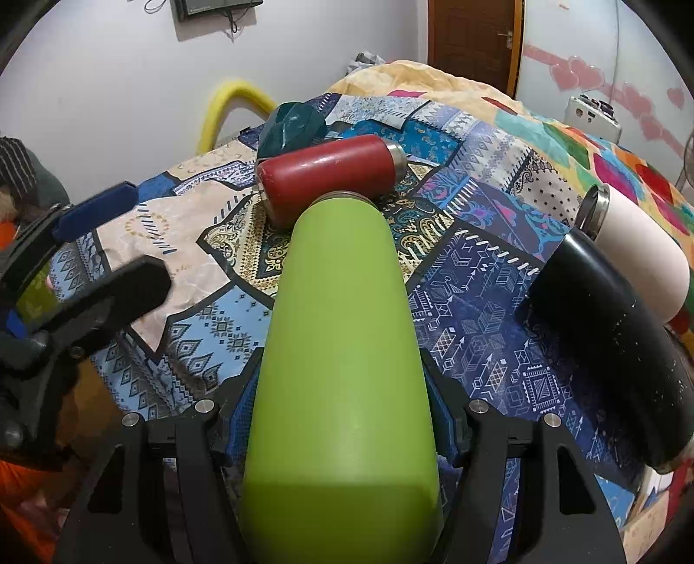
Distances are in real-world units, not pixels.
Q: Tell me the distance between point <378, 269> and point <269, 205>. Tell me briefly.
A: As the crow flies, point <378, 269> to point <269, 205> is 115 millimeters.
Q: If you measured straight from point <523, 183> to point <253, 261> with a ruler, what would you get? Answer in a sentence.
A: The real-world distance between point <523, 183> and point <253, 261> is approximately 451 millimeters.
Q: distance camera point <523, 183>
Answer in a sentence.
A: Relative to the camera, point <523, 183> sits at a depth of 361 millimeters.
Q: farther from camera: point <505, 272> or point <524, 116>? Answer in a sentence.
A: Between point <505, 272> and point <524, 116>, the one lying at greater depth is point <524, 116>.
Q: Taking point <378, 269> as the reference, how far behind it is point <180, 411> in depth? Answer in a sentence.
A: Taking point <378, 269> as the reference, point <180, 411> is farther away by 30 millimeters.
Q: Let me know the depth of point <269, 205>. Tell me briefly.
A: The z-distance from the camera to point <269, 205> is 188 millimeters.
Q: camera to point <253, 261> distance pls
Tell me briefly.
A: The scene depth at point <253, 261> is 200 millimeters.
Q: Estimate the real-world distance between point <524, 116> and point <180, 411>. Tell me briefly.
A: Point <524, 116> and point <180, 411> sit about 774 millimeters from each other.
